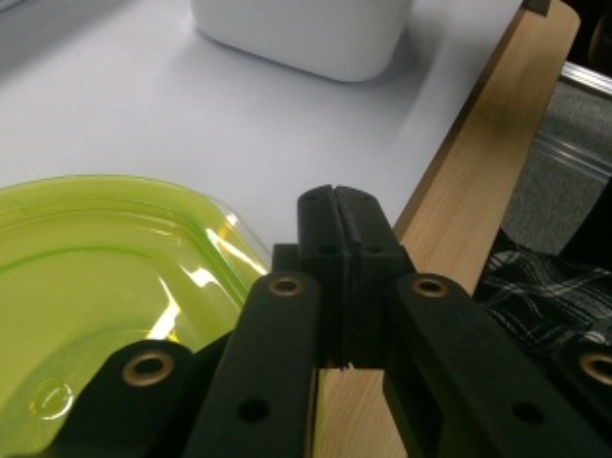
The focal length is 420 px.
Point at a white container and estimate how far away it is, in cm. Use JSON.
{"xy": [331, 37], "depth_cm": 20.7}
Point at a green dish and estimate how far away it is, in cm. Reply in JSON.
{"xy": [67, 266], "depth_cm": 15.6}
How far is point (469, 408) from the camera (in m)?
0.052
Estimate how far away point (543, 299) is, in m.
0.231
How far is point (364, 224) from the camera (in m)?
0.101
